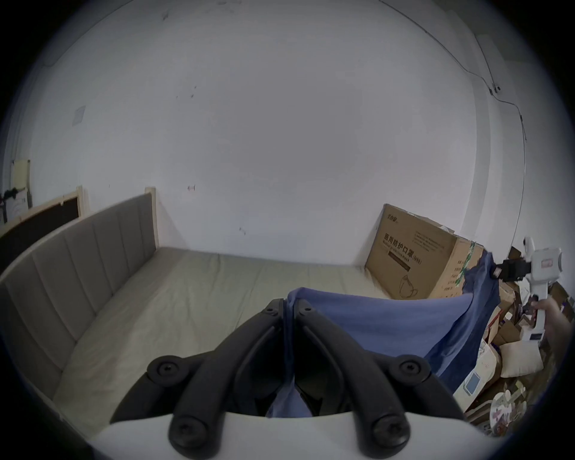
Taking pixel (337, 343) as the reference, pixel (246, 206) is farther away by 35.4 inches.
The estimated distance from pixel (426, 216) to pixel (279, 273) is 52.0 inches.
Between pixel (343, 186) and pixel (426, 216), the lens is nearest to pixel (343, 186).
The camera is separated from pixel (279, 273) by 37.6 inches.
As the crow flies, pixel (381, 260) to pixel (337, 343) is 46.9 inches.
